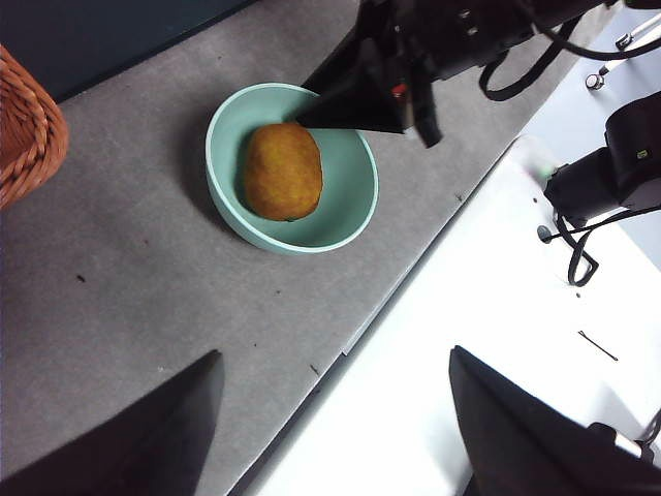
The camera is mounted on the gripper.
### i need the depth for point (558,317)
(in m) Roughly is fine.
~0.45 metres

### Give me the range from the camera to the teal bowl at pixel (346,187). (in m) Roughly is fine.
~0.35 metres

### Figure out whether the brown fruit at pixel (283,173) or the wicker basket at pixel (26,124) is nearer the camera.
the wicker basket

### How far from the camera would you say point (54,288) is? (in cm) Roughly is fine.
~27 centimetres

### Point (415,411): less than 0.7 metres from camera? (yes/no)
yes

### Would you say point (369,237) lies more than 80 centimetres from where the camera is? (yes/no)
no

